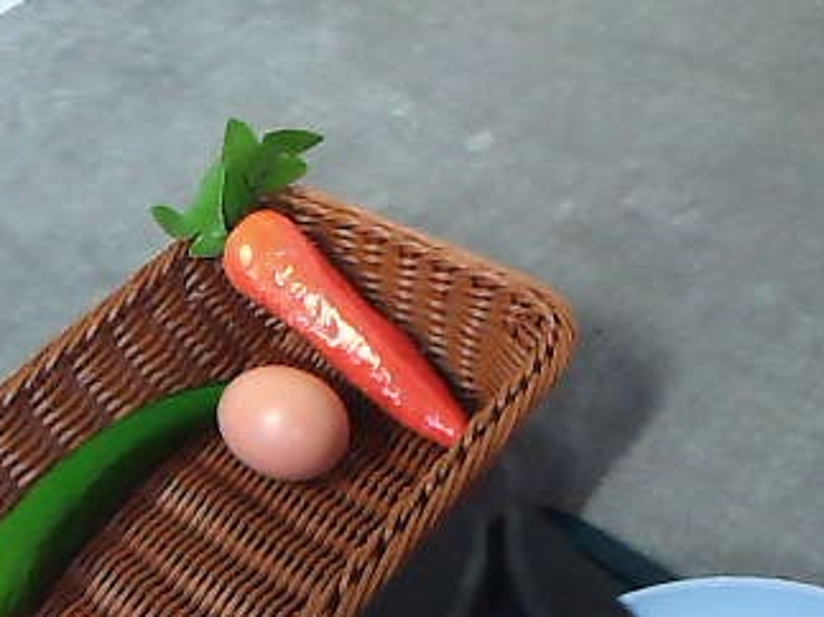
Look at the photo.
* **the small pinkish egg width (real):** 52 mm.
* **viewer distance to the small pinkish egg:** 440 mm.
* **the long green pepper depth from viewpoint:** 415 mm.
